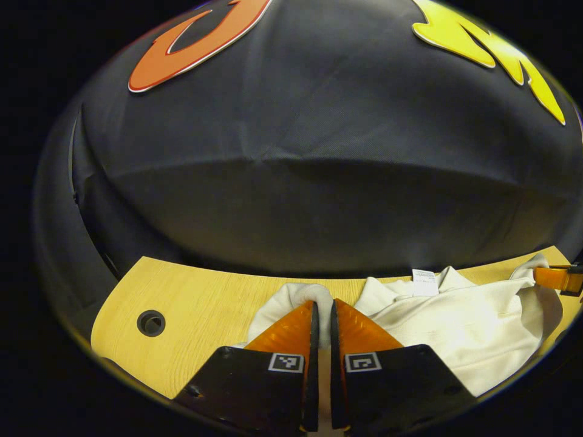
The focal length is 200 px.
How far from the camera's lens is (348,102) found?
0.128 meters

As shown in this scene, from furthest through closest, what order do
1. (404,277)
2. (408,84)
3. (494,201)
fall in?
(404,277) → (494,201) → (408,84)

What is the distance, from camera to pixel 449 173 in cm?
13.3

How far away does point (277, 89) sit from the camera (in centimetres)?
13.5

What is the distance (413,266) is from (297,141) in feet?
0.710

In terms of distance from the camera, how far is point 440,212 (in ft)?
0.517

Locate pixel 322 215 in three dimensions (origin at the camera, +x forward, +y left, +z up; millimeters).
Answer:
(187, -30, 4)

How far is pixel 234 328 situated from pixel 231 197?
15.2cm

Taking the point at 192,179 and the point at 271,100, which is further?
the point at 192,179

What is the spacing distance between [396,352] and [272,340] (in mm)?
62

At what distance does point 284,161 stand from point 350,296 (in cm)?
18.2

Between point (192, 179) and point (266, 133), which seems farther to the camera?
point (192, 179)

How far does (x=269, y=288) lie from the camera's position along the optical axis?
0.721 feet

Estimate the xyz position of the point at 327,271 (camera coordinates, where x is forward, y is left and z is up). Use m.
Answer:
(0.232, -0.043, -0.076)

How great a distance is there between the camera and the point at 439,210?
157 mm

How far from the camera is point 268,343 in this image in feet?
0.266

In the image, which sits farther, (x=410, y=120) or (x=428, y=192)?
(x=428, y=192)

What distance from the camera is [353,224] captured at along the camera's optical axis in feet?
0.610

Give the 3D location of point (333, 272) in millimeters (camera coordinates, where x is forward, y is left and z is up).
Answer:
(232, -51, -77)

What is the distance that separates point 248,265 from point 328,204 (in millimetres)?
145

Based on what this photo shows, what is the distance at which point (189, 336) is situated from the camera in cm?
14.7

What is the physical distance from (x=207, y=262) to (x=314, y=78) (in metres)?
0.286

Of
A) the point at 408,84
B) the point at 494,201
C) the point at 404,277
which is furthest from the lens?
the point at 404,277
